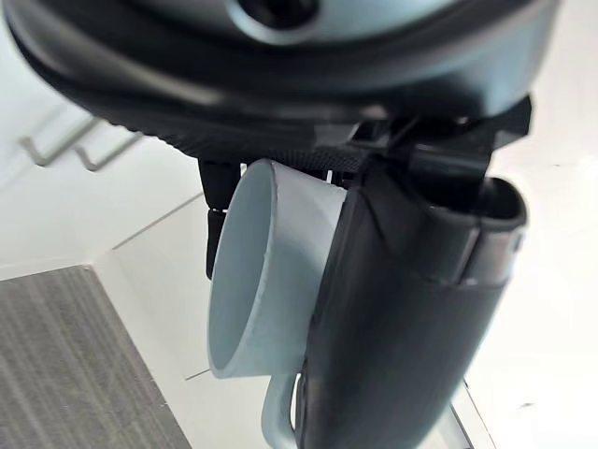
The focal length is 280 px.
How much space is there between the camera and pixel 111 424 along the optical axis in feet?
2.157

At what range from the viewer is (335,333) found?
0.068 m

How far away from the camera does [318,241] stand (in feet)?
0.294

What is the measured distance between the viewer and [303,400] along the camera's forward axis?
0.082 m

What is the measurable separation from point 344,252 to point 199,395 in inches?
36.02

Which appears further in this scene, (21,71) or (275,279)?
(21,71)

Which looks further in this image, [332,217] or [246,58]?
[332,217]

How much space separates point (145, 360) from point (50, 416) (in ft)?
0.864

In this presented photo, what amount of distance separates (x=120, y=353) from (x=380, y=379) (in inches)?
36.36

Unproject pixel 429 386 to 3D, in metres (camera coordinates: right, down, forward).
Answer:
(0.026, 0.034, 0.063)

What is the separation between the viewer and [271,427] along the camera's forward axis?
9.5 cm

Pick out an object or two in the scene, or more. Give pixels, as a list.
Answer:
- mug (266,271)

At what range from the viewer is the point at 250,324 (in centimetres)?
8.1

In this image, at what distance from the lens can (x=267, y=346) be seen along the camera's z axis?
8.4 cm

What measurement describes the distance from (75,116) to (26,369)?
59.2 centimetres

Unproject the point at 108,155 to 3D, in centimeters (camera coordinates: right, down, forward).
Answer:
(-25.4, -9.9, 35.6)

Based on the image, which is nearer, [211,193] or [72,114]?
[211,193]

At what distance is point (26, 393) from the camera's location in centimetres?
54.8
